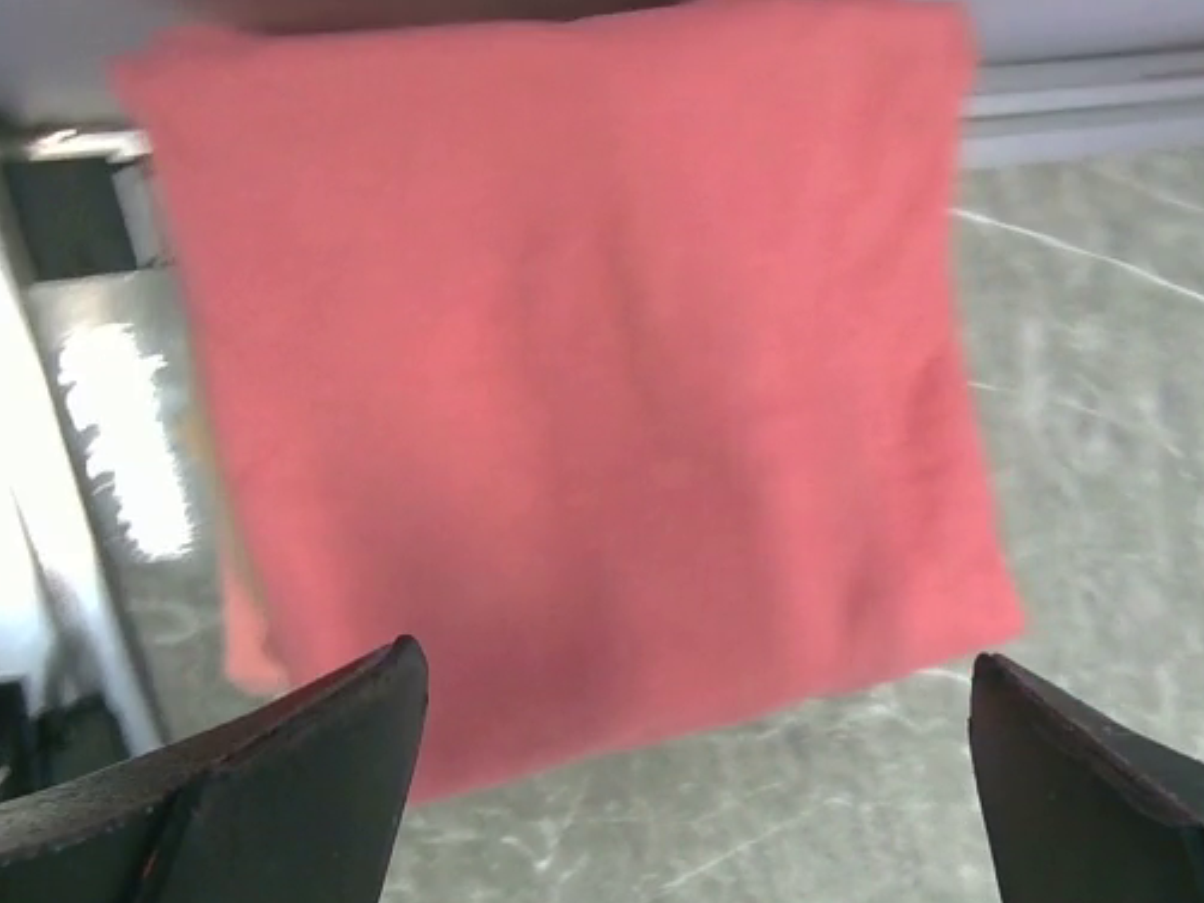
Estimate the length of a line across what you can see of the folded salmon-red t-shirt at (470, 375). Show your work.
True span ≈ 23.3 cm
Opposite edges: (205, 398), (961, 333)
Span in the image = √((961 - 205)² + (398 - 333)²) = 759 px
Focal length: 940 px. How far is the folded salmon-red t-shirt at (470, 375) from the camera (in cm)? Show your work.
Distance = focal length × true span / span in the image = 940 × 23.3 / 759 = 28.9 cm
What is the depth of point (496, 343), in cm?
26.4
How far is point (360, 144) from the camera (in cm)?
24.9
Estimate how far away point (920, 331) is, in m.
0.315
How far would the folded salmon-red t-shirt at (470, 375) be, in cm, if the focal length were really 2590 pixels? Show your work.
Distance = focal length × true span / span in the image = 2590 × 23.3 / 759 = 79.5 cm
